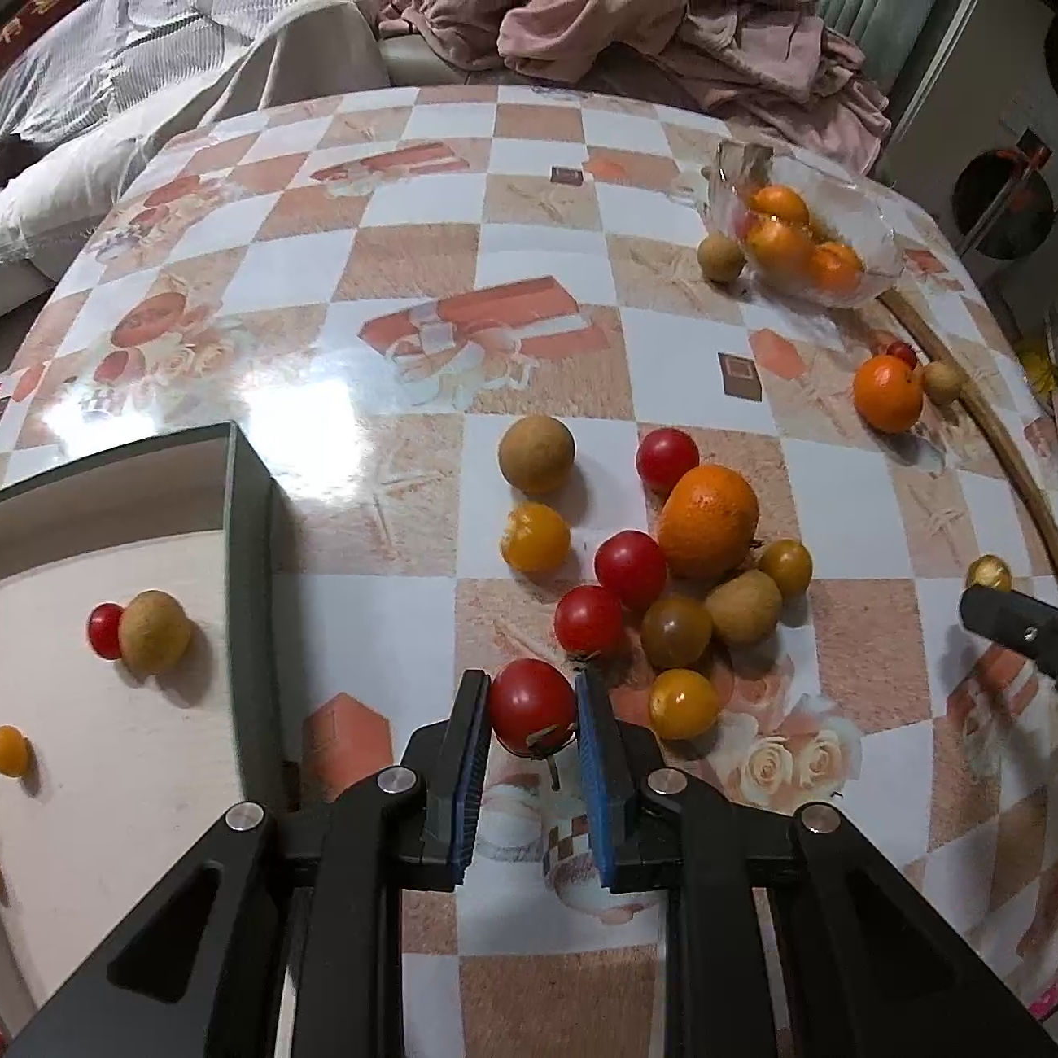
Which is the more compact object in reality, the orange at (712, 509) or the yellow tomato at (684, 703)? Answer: yellow tomato
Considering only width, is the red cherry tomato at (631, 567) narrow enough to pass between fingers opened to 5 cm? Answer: yes
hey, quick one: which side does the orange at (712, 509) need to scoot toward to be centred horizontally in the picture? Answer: left
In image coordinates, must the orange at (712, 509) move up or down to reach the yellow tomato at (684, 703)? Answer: down
